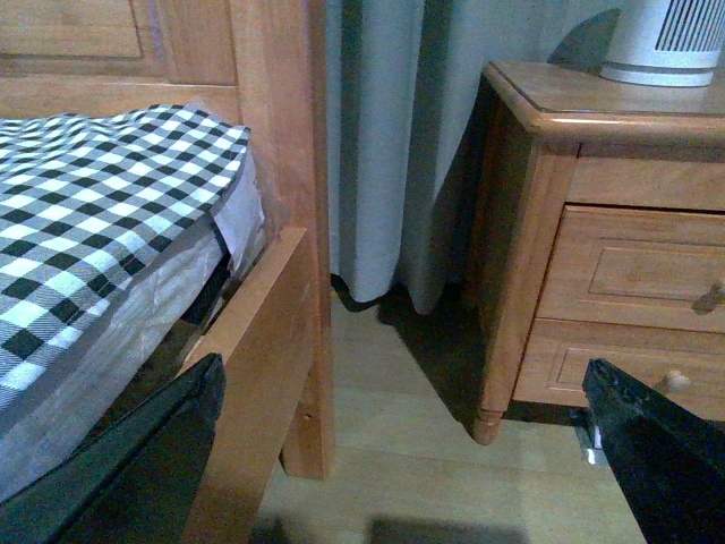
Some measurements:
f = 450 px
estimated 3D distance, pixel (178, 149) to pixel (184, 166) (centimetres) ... 2
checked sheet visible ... yes
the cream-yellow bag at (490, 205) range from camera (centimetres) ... not in the image
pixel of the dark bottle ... not found
